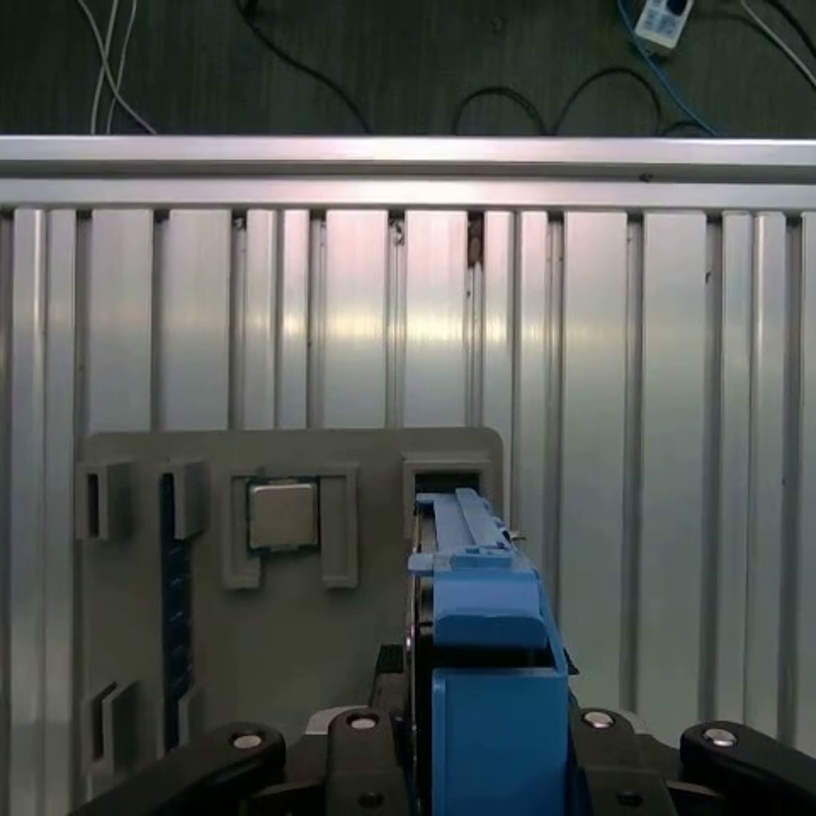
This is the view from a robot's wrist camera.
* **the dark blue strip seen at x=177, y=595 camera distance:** 13 in.
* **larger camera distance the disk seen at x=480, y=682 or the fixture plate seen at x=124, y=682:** The fixture plate.
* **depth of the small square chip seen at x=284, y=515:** 13 in.
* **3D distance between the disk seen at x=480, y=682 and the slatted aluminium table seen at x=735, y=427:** 11 in.
